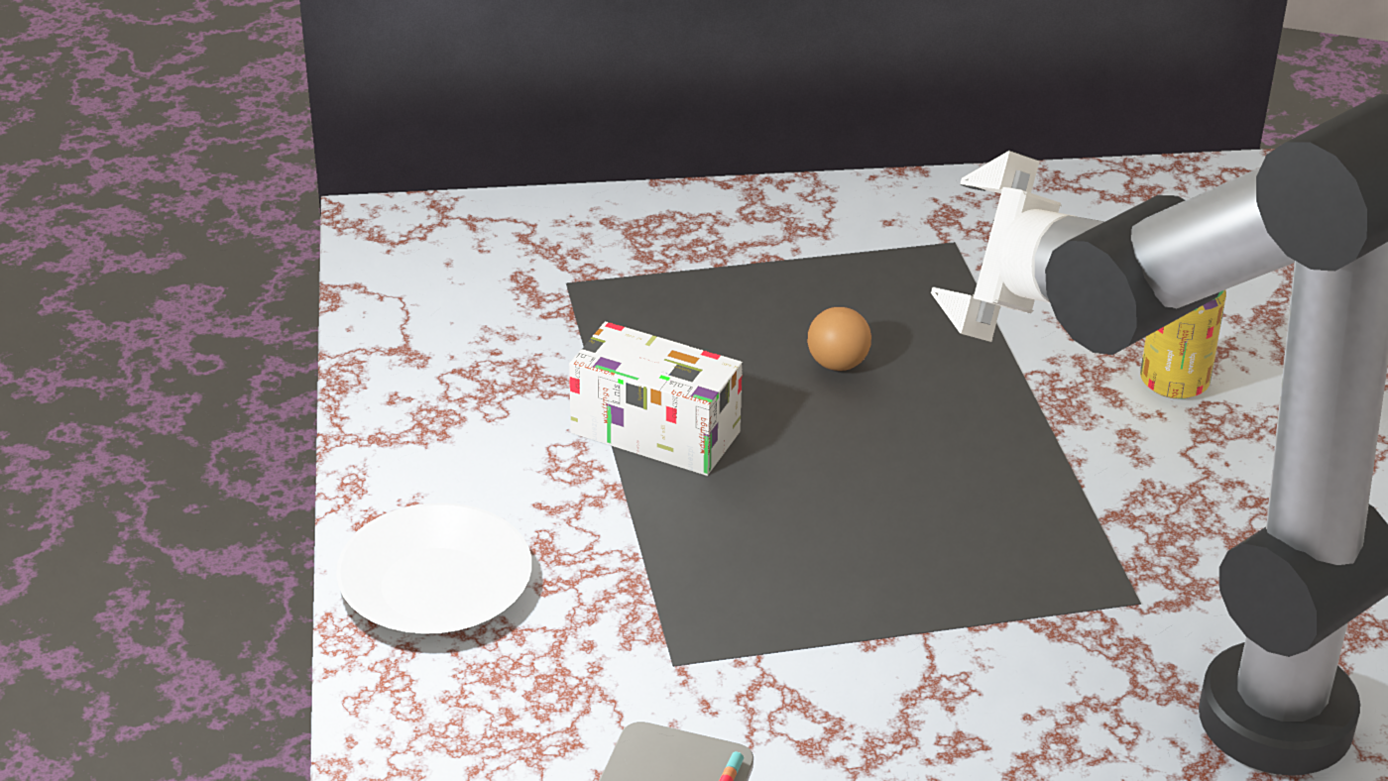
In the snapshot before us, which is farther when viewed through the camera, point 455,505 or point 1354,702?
point 455,505

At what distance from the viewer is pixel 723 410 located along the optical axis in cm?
200.1

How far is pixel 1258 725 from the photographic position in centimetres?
174.2

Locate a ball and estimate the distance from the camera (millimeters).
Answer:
[839,338], 2092 millimeters

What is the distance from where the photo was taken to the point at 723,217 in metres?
2.33

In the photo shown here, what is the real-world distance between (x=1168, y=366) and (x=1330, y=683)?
0.42 m

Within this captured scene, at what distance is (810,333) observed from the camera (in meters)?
2.11

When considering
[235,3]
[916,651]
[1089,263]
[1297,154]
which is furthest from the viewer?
[235,3]

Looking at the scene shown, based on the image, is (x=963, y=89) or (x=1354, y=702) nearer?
(x=1354, y=702)

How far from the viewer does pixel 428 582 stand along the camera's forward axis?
6.224ft

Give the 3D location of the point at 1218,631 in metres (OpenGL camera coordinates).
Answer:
(0.413, -0.190, -1.870)

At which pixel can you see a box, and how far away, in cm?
[655, 397], 198.6 cm

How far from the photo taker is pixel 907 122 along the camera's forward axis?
8.252 ft

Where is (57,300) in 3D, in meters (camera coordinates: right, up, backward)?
(-0.943, 0.133, -3.527)

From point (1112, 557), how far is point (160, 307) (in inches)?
77.17

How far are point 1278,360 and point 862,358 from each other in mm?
383

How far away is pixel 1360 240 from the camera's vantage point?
4.850 ft

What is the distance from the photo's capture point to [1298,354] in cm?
157.8

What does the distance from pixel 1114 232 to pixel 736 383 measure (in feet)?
1.45
